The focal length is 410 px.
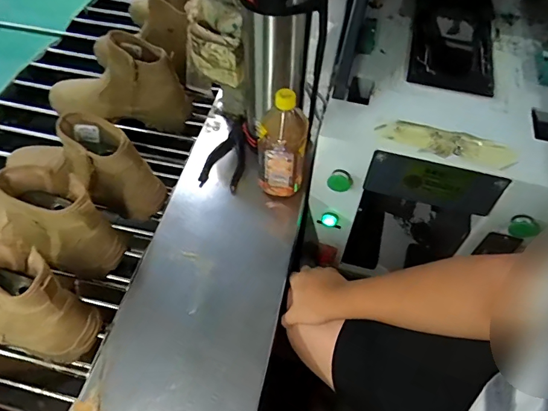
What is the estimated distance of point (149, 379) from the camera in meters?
0.583

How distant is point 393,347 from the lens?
571mm

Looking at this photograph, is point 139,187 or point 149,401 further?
point 139,187

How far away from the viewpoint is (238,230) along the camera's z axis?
73.9 centimetres

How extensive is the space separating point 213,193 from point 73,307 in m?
0.312

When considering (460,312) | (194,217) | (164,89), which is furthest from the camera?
(164,89)

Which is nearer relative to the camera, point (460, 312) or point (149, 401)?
point (460, 312)

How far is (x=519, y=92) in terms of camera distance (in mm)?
739

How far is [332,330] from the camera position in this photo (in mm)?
604

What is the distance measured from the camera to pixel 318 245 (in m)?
0.907

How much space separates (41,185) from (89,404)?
325 millimetres

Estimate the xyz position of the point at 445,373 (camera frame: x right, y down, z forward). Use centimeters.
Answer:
(22.7, 22.2, 54.2)

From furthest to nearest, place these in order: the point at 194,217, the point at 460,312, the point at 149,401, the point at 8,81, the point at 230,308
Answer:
the point at 8,81 → the point at 194,217 → the point at 230,308 → the point at 149,401 → the point at 460,312

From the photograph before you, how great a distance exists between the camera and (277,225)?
75.5 cm

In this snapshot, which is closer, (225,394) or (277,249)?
(225,394)

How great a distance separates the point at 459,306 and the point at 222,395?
34.9 centimetres

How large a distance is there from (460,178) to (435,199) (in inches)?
2.27

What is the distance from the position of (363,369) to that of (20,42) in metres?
1.214

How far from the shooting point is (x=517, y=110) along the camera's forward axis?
0.716 m

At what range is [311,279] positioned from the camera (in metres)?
0.631

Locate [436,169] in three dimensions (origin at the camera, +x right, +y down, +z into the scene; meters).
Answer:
(0.254, -0.056, 0.641)

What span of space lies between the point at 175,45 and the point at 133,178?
0.427 meters

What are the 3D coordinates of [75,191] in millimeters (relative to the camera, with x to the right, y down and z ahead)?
(-304, -21, 626)
